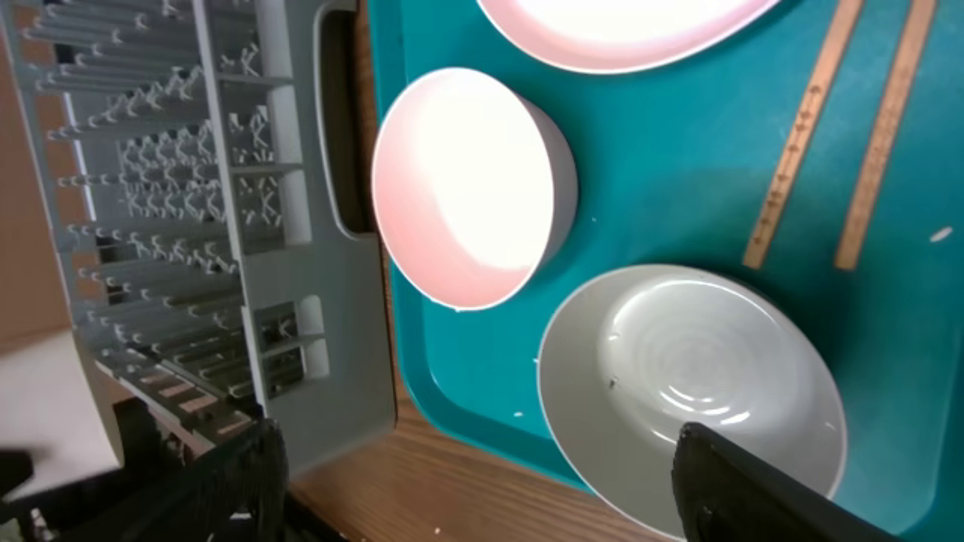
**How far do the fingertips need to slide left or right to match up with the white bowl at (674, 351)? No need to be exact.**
9 cm right.

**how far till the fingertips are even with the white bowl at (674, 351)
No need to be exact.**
13 cm.

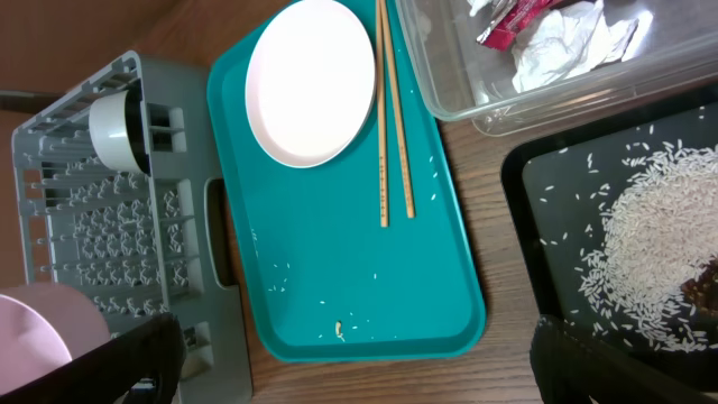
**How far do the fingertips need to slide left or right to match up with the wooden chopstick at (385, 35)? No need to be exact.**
3 cm right.

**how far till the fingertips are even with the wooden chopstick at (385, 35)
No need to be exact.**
33 cm.

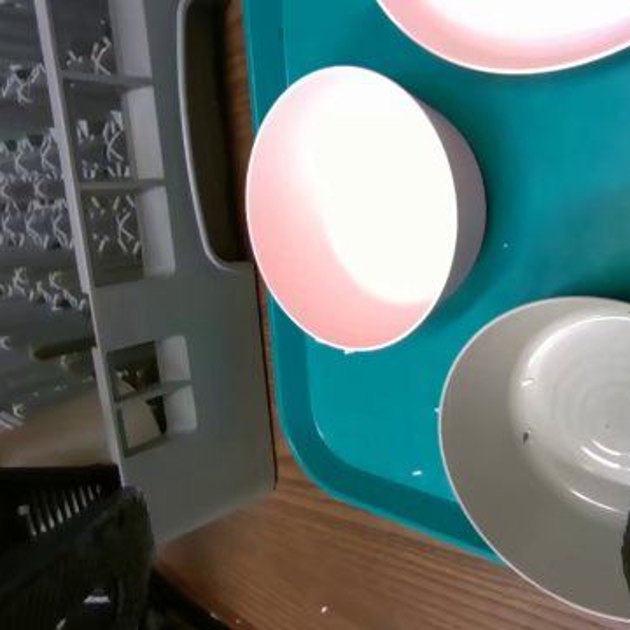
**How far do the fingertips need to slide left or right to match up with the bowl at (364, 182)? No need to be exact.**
1 cm left.

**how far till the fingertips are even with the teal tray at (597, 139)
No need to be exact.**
15 cm.

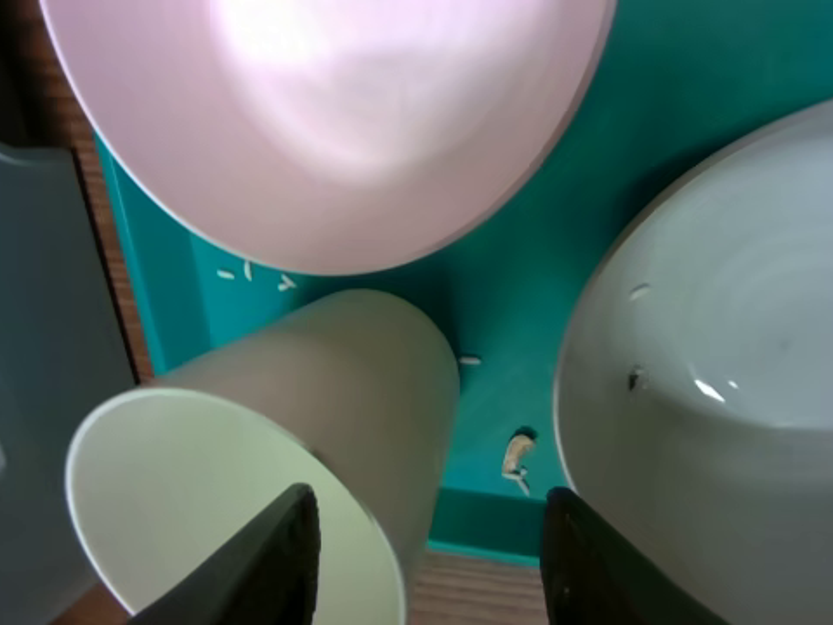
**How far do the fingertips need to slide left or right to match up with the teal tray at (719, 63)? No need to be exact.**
7 cm right.

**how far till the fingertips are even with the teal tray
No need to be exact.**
7 cm.

